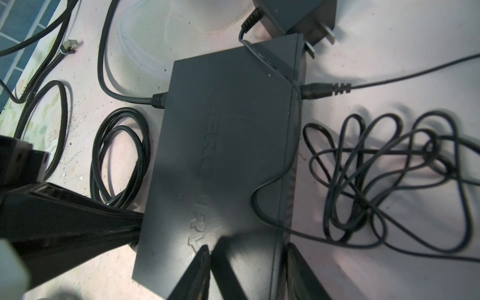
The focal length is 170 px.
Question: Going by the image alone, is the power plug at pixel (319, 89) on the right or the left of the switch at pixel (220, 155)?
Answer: right

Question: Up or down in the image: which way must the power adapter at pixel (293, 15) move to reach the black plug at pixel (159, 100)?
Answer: down

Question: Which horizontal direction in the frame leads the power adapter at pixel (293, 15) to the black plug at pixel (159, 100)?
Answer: left

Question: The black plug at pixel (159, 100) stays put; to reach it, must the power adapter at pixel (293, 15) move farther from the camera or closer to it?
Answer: farther

